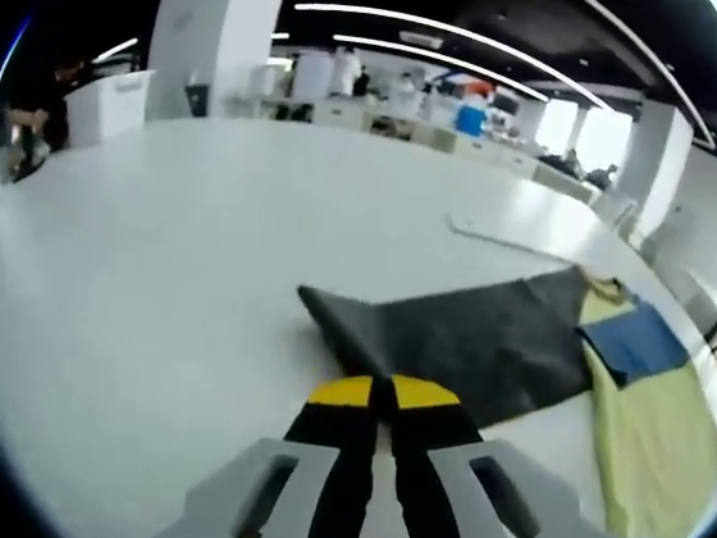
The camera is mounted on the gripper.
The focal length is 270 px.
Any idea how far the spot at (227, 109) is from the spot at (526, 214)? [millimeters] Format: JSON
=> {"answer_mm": 2517}
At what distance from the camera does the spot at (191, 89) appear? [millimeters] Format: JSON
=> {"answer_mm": 1502}
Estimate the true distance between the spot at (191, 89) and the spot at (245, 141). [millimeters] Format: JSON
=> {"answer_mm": 1835}
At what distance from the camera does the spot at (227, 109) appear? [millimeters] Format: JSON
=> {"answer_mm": 1944}
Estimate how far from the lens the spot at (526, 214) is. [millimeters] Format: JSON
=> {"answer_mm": 461}
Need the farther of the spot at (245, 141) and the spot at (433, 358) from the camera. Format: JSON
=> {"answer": "spot at (245, 141)"}
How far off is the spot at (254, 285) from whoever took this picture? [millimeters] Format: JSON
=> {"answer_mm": 199}
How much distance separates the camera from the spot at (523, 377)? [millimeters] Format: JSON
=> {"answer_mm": 156}
